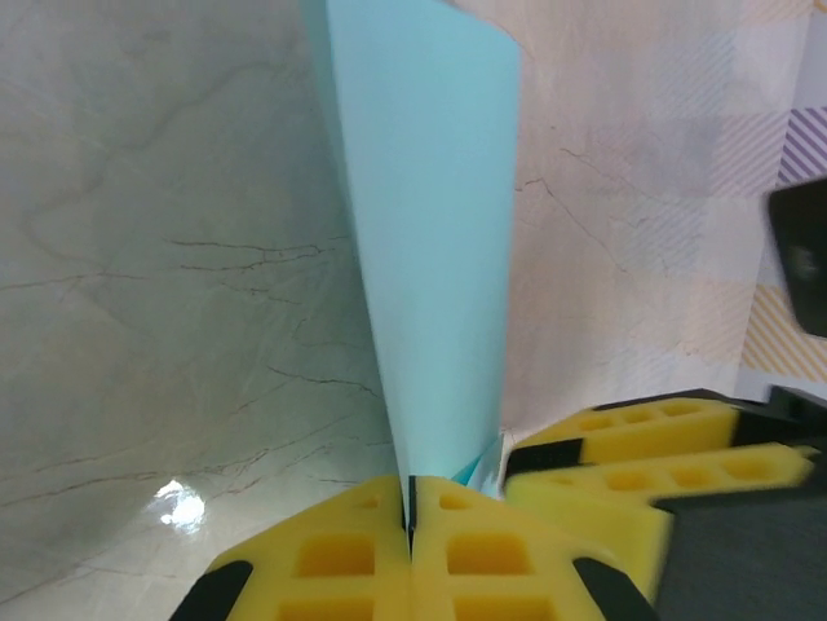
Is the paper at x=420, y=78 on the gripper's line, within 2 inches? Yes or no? No
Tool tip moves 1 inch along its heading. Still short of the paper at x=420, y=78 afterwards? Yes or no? Yes
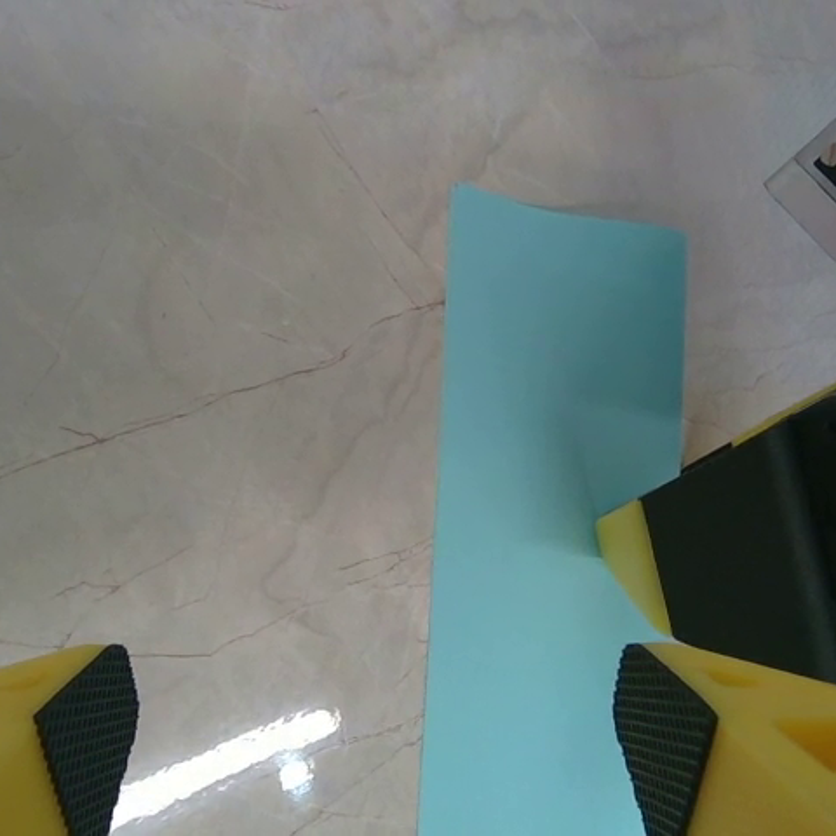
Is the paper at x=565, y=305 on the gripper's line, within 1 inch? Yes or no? No
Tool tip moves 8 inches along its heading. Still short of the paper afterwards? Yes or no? No
